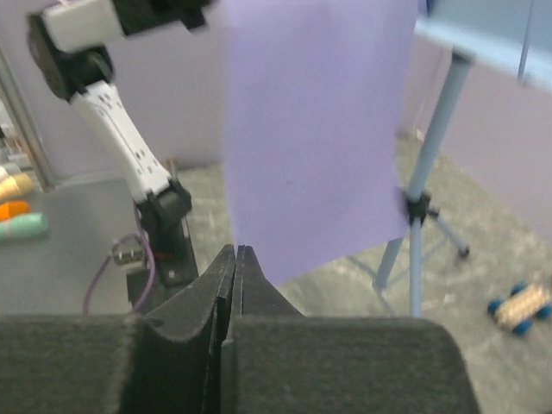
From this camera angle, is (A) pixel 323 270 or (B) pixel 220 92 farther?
(B) pixel 220 92

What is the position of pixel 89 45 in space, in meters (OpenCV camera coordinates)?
(-0.250, -0.217, 0.482)

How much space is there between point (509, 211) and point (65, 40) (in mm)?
928

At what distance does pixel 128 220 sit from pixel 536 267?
0.82 metres

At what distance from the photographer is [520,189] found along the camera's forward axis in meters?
0.84

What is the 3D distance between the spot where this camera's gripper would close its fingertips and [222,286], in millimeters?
52

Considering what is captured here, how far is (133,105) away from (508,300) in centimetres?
82.7

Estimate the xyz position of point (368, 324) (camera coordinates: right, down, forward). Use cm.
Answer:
(0.8, 1.1, 3.4)

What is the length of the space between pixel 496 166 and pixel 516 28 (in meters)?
0.73

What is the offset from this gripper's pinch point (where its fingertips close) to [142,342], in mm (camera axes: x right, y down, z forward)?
(3, -5, -113)

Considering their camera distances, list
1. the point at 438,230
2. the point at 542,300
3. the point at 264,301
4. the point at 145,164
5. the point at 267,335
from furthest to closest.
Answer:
1. the point at 438,230
2. the point at 542,300
3. the point at 145,164
4. the point at 264,301
5. the point at 267,335

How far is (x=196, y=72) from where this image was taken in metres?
0.82

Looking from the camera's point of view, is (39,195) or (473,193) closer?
(39,195)

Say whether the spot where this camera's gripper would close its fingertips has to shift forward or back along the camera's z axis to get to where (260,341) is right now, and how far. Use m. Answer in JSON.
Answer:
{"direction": "back", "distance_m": 0.116}

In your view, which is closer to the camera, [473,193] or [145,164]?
[145,164]

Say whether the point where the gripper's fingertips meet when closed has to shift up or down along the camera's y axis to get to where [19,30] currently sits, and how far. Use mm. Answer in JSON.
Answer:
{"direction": "up", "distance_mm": 344}

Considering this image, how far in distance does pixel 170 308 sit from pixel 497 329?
2.306 ft

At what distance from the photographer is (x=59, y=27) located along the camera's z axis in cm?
48.4

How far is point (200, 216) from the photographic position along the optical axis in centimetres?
80.8

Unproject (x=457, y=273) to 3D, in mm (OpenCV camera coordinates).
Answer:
(340, 126, 725)

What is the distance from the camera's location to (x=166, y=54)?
77.0cm

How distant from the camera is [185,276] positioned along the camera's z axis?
26.24 inches

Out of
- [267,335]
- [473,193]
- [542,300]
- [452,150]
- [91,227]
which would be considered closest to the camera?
[267,335]

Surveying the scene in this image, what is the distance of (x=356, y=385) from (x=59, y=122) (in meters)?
0.92

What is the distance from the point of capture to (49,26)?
48.9 cm

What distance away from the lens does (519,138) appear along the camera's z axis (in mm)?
829

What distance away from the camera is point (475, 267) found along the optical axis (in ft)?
2.43
